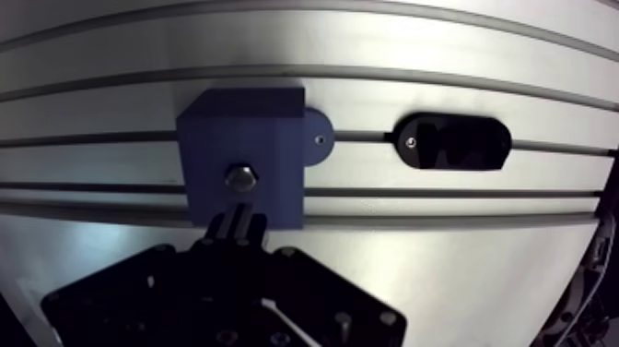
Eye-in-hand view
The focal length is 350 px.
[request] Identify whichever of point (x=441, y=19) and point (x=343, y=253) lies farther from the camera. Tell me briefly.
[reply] Between point (x=441, y=19) and point (x=343, y=253), the object deeper in the scene is point (x=343, y=253).
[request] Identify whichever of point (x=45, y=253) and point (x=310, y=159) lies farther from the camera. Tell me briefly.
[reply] Between point (x=45, y=253) and point (x=310, y=159), the object deeper in the scene is point (x=45, y=253).
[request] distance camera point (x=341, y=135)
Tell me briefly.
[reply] Along the camera's viewing axis, point (x=341, y=135) is 276 millimeters out.
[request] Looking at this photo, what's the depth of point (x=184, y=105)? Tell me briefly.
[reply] The estimated depth of point (x=184, y=105) from the camera is 257 millimeters.
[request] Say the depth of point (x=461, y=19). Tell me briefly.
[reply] The depth of point (x=461, y=19) is 228 millimeters.
